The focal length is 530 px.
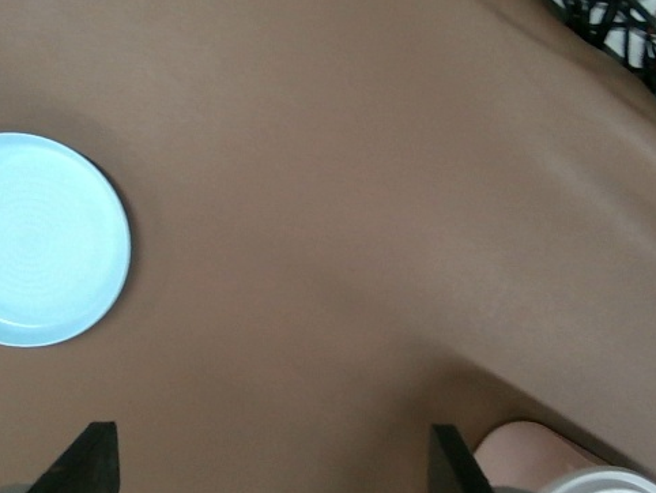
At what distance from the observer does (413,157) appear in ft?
1.591

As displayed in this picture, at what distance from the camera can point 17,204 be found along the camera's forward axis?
44.8cm

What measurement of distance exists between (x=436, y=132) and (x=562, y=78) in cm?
12.4

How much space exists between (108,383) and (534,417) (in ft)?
1.370

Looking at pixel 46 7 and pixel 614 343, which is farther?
pixel 614 343

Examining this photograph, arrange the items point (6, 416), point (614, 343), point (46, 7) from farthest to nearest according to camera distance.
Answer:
point (614, 343), point (6, 416), point (46, 7)

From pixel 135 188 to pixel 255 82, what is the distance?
0.464 ft

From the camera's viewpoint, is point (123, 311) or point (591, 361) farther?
point (591, 361)

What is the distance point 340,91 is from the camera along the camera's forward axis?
18.50 inches

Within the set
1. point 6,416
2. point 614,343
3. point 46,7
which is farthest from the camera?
point 614,343

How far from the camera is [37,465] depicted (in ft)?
1.594

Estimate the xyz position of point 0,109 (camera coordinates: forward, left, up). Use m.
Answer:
(0.442, 0.282, 0.118)

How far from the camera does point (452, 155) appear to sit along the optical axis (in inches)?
19.23

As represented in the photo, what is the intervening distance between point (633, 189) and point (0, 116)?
0.577m

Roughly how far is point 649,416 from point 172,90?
56.5 cm

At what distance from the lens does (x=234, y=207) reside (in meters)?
0.474

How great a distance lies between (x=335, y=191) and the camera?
18.96 inches

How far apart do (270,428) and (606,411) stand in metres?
0.340

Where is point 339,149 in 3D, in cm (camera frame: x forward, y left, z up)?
(47.7, -1.0, 8.7)

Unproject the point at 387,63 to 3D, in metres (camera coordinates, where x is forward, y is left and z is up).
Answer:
(0.471, -0.052, 0.162)

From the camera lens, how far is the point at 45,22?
17.16 inches

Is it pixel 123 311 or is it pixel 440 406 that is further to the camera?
pixel 440 406

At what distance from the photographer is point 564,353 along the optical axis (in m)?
0.527
